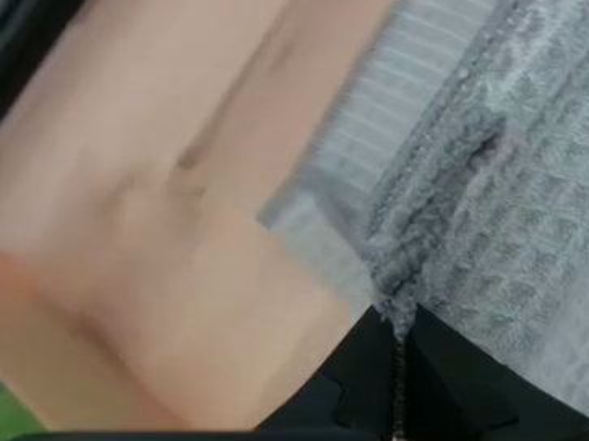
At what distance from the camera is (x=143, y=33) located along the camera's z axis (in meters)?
0.245

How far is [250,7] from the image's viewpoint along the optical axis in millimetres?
228

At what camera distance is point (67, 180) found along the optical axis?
244 mm

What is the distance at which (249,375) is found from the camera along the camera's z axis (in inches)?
7.84

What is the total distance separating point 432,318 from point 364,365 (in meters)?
0.024

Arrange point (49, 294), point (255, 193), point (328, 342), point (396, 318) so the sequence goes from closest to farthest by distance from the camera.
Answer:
point (396, 318) < point (328, 342) < point (255, 193) < point (49, 294)

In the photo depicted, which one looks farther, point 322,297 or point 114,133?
point 114,133

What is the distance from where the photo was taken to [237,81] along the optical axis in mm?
224

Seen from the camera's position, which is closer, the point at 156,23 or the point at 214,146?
the point at 214,146

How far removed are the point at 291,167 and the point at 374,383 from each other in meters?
0.147

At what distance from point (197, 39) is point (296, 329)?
132 mm

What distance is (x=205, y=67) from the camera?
0.230 metres

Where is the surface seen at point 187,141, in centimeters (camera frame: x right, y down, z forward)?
(-4.4, -3.3, 22.7)

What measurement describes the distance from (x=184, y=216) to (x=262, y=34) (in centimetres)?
8.2

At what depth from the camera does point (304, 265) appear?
198 mm

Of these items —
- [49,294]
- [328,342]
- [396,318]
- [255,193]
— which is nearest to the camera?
[396,318]

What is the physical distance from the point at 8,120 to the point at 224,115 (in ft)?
0.371

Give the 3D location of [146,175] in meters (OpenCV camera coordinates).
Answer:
(-0.062, -0.019, 0.230)

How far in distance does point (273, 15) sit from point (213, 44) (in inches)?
1.14

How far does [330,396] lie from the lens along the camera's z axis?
0.215ft

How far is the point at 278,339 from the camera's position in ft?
0.648

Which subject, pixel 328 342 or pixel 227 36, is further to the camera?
pixel 227 36

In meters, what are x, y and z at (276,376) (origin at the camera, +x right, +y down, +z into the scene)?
(-0.006, 0.058, 0.195)
